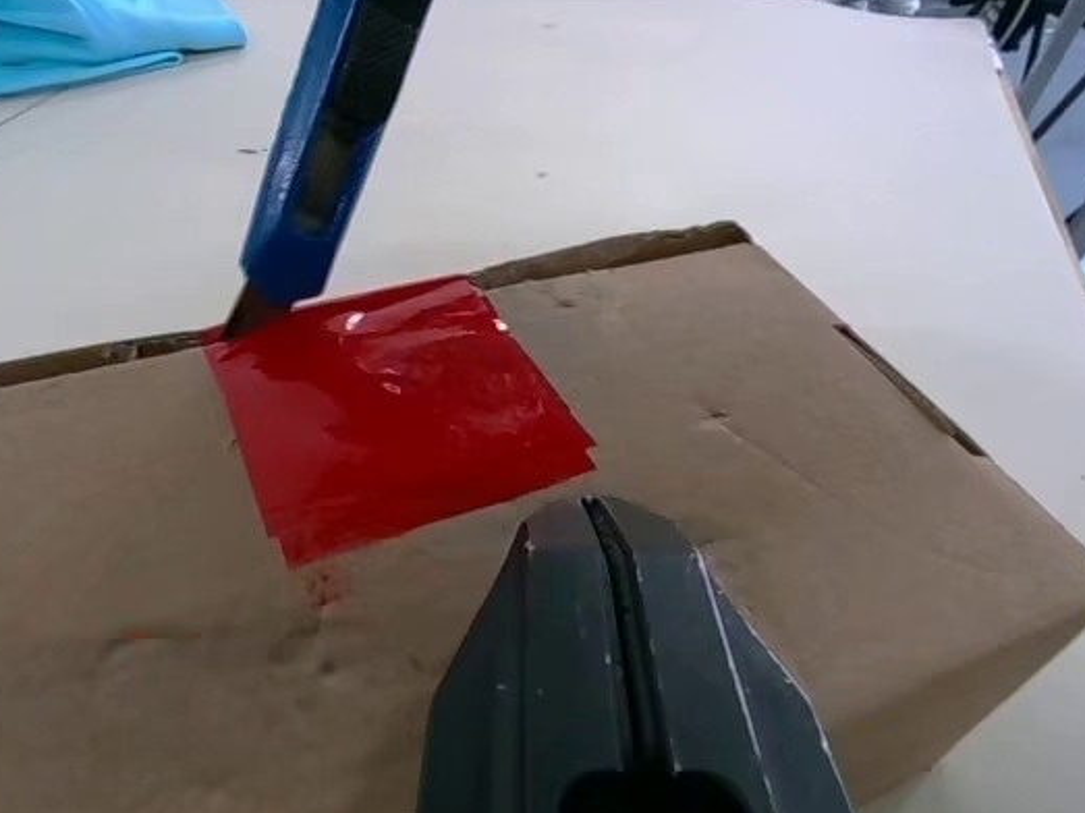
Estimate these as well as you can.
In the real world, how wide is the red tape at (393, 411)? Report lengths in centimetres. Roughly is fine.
around 5 cm
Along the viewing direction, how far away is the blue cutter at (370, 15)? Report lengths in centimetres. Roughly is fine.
around 11 cm
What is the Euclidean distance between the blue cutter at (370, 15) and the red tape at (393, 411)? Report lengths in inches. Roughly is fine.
around 2 in
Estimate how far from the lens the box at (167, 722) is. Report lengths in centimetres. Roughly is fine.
around 9 cm
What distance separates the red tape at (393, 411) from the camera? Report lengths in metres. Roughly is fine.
around 0.12 m
